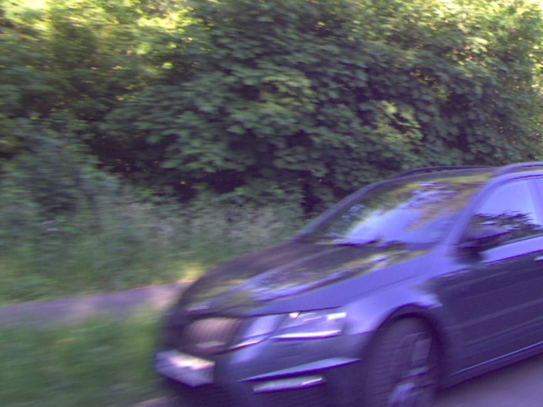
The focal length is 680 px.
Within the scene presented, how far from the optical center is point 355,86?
11515mm

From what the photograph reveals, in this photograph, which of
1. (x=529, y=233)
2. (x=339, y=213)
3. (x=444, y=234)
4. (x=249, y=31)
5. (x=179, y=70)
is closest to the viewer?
(x=529, y=233)

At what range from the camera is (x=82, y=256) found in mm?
8232

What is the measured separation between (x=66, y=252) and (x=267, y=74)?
3765 mm

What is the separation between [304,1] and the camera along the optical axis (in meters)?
10.8

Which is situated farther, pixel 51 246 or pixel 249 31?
pixel 249 31

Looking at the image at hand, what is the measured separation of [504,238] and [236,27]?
7.41m

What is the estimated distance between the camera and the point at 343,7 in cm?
1083

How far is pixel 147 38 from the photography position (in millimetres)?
11764

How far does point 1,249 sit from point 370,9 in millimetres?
6951

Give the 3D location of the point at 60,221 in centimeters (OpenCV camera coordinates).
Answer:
(-271, 21, 948)

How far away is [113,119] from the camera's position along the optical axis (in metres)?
12.0

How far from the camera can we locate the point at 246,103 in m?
10.5

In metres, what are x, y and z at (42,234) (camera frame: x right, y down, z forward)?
(-2.90, 0.36, 9.35)

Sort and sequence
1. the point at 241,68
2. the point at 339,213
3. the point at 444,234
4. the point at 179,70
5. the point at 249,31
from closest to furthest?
1. the point at 339,213
2. the point at 444,234
3. the point at 241,68
4. the point at 249,31
5. the point at 179,70

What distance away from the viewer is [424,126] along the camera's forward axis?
12.6 m

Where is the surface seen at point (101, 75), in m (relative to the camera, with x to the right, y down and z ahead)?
(-3.11, -2.32, 13.14)

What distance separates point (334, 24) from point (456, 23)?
8.86 feet

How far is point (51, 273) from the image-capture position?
27.4 feet

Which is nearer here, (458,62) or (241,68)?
(241,68)

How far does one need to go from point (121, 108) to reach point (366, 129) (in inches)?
171

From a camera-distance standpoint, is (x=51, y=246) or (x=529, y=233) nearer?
(x=529, y=233)

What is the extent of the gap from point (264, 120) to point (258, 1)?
1801 millimetres
